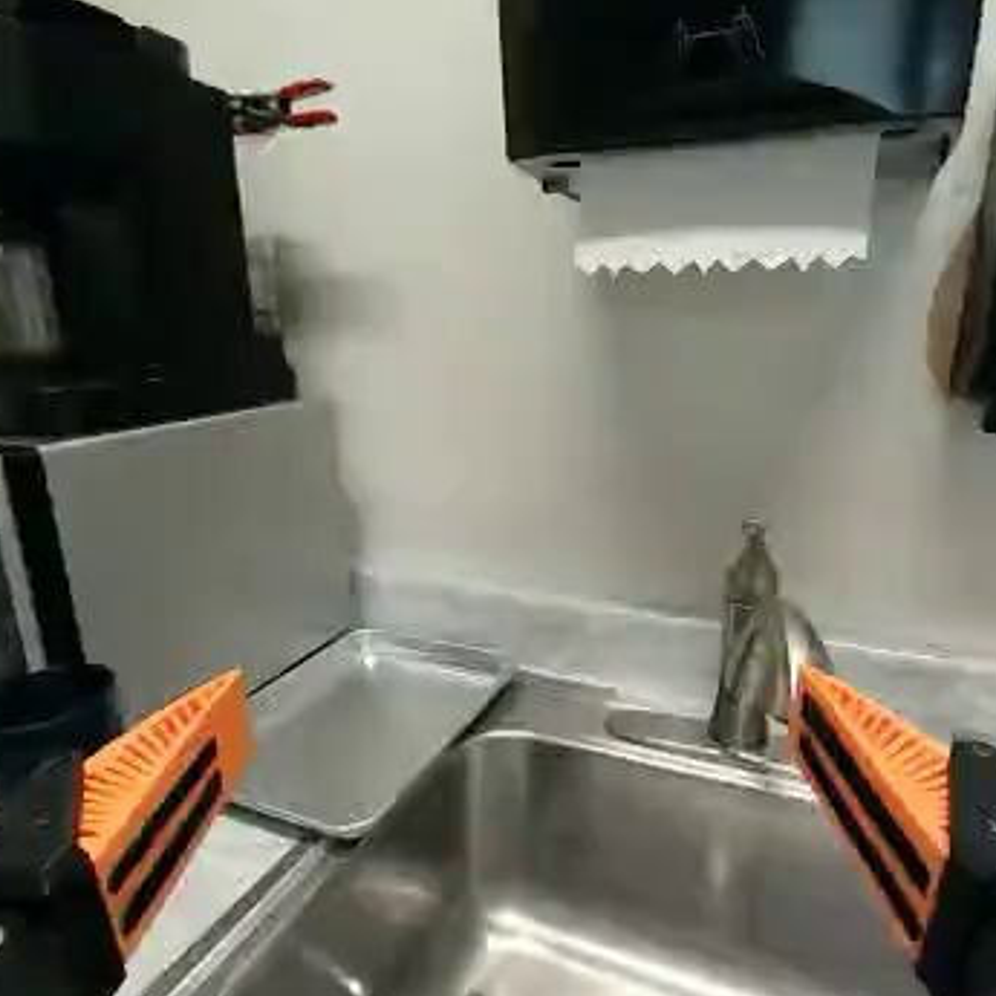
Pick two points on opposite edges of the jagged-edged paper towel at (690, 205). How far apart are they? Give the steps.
Real size ≈ 19.9 cm
Opposite edges: (579, 209), (871, 199)
Size in pixels = √((871 - 579)² + (209 - 199)²) = 292 px
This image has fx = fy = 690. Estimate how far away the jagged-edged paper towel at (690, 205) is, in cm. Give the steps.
Distance from the camera = focal length × real size / size in pixels = 690 × 19.9 / 292 = 47.0 cm
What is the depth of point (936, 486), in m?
0.645
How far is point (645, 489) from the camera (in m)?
0.754
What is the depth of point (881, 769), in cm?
13.6
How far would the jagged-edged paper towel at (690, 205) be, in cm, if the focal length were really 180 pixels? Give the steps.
Distance from the camera = focal length × real size / size in pixels = 180 × 19.9 / 292 = 12.3 cm
